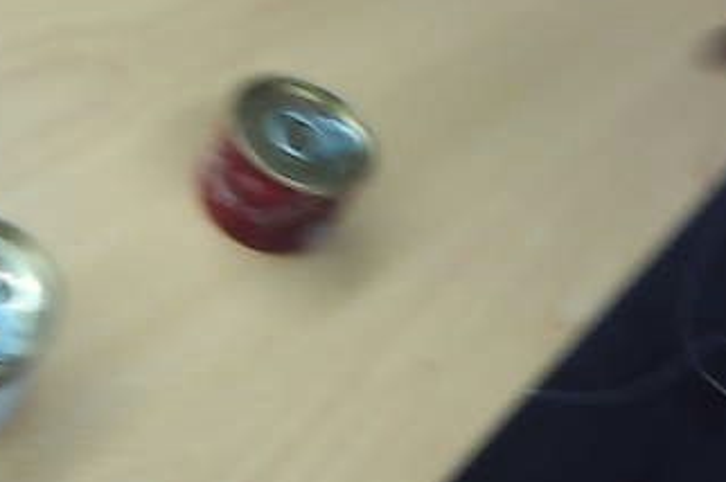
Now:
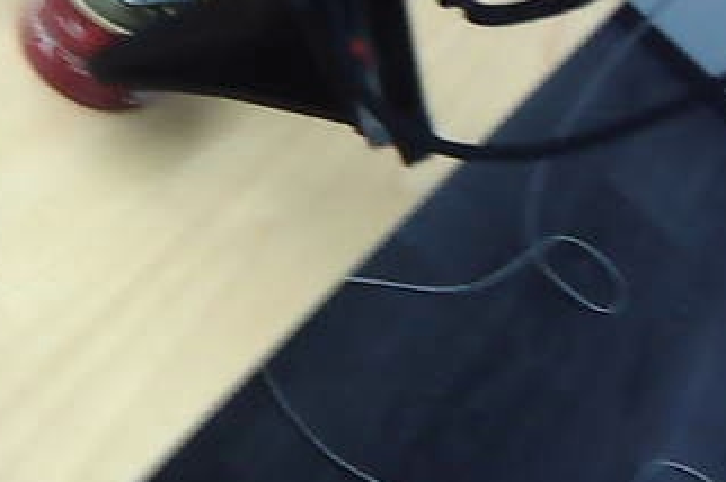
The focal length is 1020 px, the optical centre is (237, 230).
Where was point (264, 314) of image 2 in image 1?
[430, 457]
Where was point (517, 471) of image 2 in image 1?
out of view
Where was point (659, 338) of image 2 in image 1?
out of view
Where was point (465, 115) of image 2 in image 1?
[617, 247]
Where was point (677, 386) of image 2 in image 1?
out of view
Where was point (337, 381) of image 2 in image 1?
out of view
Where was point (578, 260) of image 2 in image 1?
out of view
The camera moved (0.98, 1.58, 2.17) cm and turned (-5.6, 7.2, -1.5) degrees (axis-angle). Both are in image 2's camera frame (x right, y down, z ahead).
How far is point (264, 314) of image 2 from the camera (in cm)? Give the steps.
Same point in image 1: (430, 457)
Lens distortion: small
Corrected for the turn = (430, 457) rotated by (5.6, -7.2, 1.5) degrees = (293, 355)
Parallax in y = 355 - 314 = 41 px
Pixels from centre = 355 - 230 = 125 px
Depth = (focal length * move down - pixels from centre * move ahead) / parallax = (1020 * 1.58 - 125 * 2.17) / 41 = (1611.6 - 271.25) / 41 = 1340.35 / 41 = 32.7 cm
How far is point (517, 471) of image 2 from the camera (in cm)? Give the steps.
Same point in image 1: out of view, so can't triangulate
Depth ~ 131.1 cm
